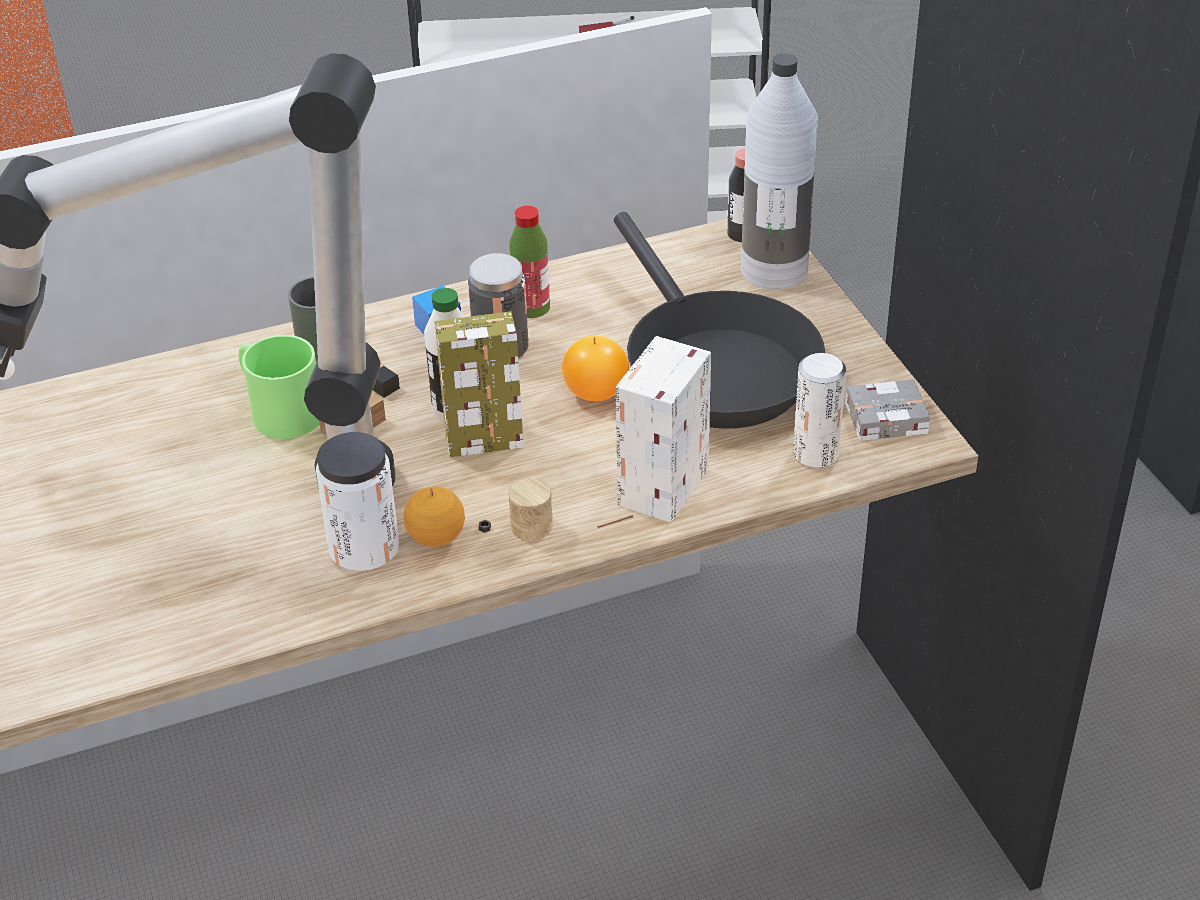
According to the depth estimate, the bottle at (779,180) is 2.3 m from the camera.
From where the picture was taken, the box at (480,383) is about 2.1 m away.
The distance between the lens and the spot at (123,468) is 2.2 m.
